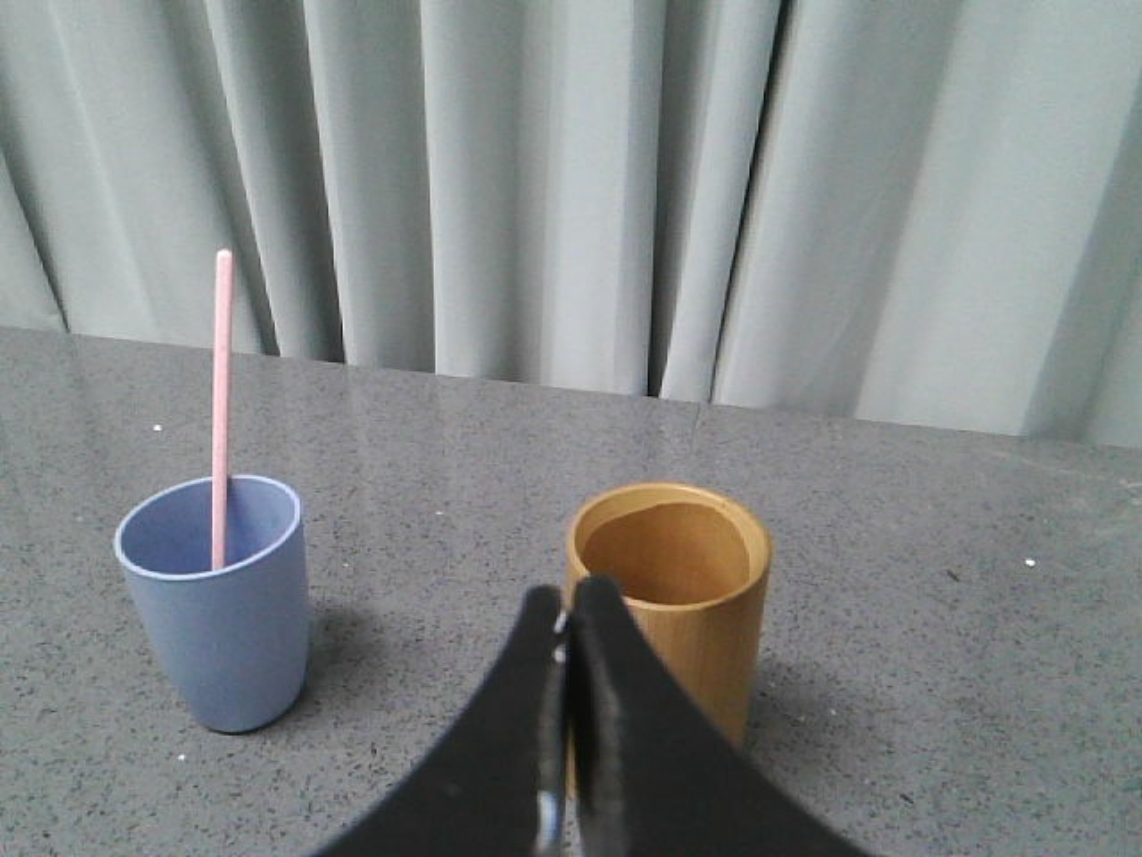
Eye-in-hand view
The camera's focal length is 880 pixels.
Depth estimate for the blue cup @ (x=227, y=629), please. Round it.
38 cm

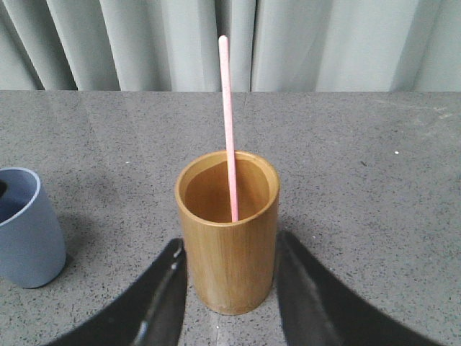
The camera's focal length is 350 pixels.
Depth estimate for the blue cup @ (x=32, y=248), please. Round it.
31 cm

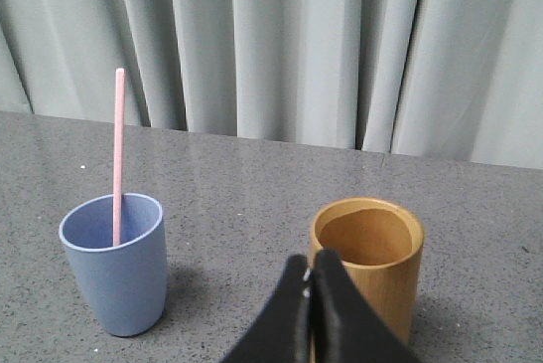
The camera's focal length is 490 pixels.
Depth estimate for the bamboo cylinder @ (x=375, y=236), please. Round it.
39 cm

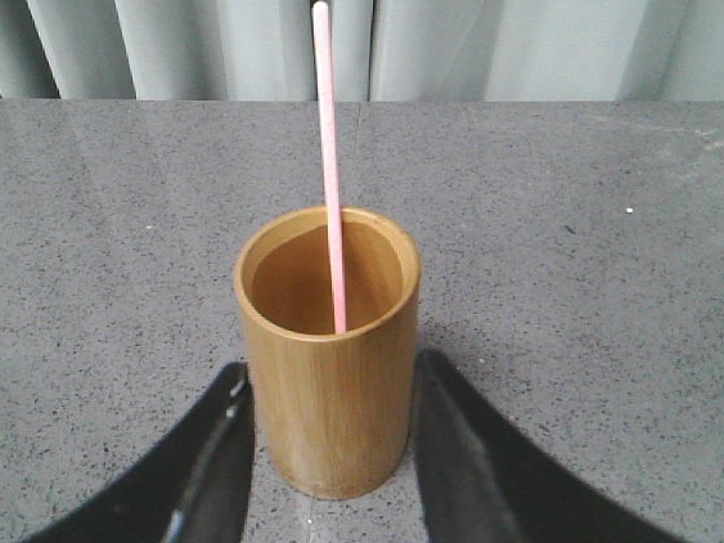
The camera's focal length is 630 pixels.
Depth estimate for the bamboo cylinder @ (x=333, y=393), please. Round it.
26 cm

